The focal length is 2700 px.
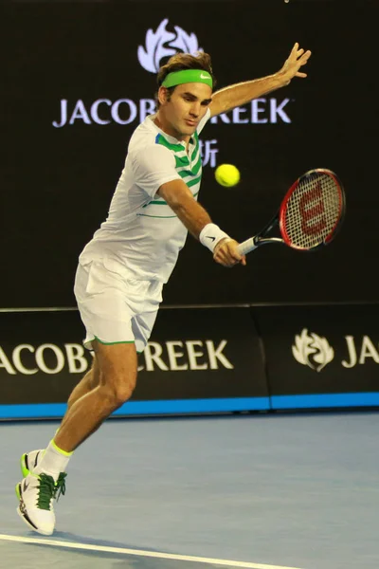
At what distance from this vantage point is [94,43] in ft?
54.2

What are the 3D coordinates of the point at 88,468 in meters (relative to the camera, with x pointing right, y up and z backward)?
(-0.49, -0.89, -13.14)

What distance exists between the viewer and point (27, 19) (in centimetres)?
1641

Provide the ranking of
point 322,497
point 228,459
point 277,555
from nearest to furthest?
point 277,555 < point 322,497 < point 228,459

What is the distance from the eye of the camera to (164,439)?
14992mm

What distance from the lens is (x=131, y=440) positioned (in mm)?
14961

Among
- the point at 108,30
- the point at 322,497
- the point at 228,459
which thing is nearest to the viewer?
the point at 322,497

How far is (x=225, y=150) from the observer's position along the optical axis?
55.0ft

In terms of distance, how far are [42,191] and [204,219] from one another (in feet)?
24.5

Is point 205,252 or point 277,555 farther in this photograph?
point 205,252

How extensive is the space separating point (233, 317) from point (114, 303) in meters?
6.56

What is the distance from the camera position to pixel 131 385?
33.3ft

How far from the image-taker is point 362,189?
56.0 ft

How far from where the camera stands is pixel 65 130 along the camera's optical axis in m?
16.7

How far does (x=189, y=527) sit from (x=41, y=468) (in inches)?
24.6

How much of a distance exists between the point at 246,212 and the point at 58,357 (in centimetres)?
149

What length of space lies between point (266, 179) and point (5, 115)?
1680 mm

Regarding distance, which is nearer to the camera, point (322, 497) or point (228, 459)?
point (322, 497)

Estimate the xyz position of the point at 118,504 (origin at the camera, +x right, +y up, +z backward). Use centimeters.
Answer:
(-30, -93, -1135)

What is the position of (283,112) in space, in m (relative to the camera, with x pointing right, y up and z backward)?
(0.59, 1.07, -16.86)

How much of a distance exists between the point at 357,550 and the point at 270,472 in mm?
3242

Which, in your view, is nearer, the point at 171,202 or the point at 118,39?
the point at 171,202

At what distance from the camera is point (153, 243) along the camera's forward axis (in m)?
10.5
